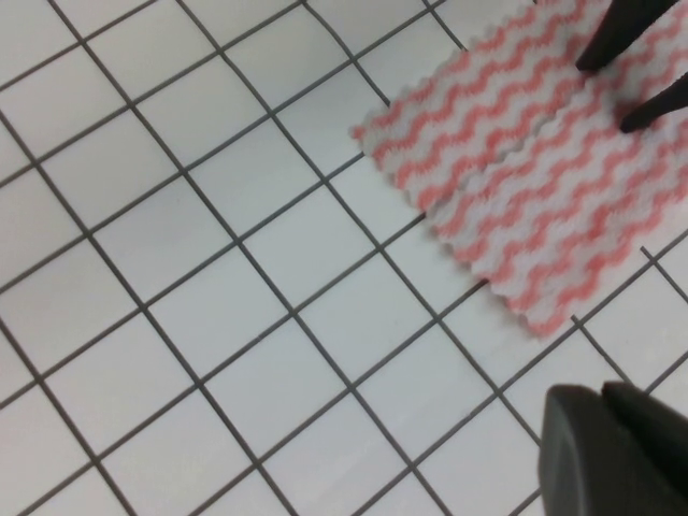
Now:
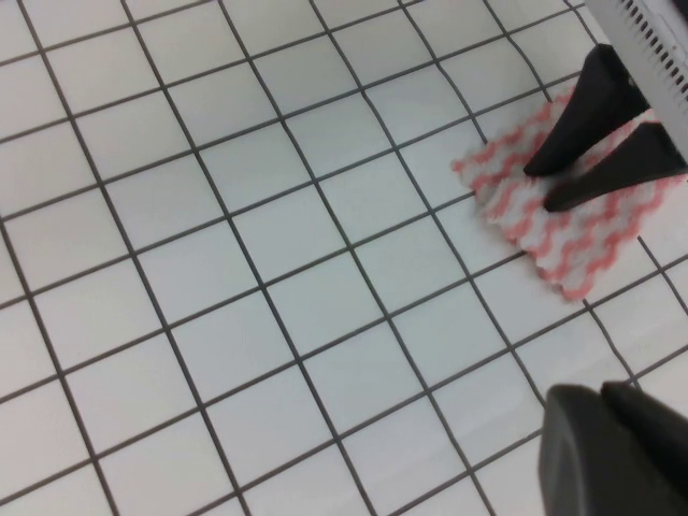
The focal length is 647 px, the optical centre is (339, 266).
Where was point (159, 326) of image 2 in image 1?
[33, 377]
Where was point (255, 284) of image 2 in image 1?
[136, 306]
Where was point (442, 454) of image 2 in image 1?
[377, 454]
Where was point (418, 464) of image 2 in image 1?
[353, 472]
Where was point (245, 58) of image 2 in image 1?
[81, 43]
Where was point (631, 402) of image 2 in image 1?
on the gripper
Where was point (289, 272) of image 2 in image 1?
[174, 284]
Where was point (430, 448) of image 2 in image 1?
[363, 451]
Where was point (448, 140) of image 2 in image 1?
[332, 94]
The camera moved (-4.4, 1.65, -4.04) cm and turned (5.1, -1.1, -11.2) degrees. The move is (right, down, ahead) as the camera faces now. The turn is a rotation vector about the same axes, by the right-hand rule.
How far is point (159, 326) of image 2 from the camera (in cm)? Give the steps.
Same point in image 1: (33, 377)
Lens distortion: small
Without the rotation = (33, 377) rotated by (-5.1, 1.1, 11.2) degrees = (22, 374)
Shift in x = 22 − 159 = -137 px
Pixels from centre = 22 − 339 = -317 px
Depth = (focal length × move right − pixels from centre × move ahead) ÷ shift = (647 × (-4.4) − (-317) × (-4.04)) ÷ (-137) = (-2846.8 − 1280.68) ÷ (-137) = -4127.48 ÷ (-137) = 30.1 cm
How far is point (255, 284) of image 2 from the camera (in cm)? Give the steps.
Same point in image 1: (136, 306)
Lens distortion: small
Without the rotation = (136, 306) rotated by (-5.1, 1.1, 11.2) degrees = (139, 324)
Shift in x = 139 − 255 = -116 px
Pixels from centre = 139 − 339 = -200 px
Depth = (focal length × move right − pixels from centre × move ahead) ÷ shift = (647 × (-4.4) − (-200) × (-4.04)) ÷ (-116) = (-2846.8 − 808) ÷ (-116) = -3654.8 ÷ (-116) = 31.5 cm
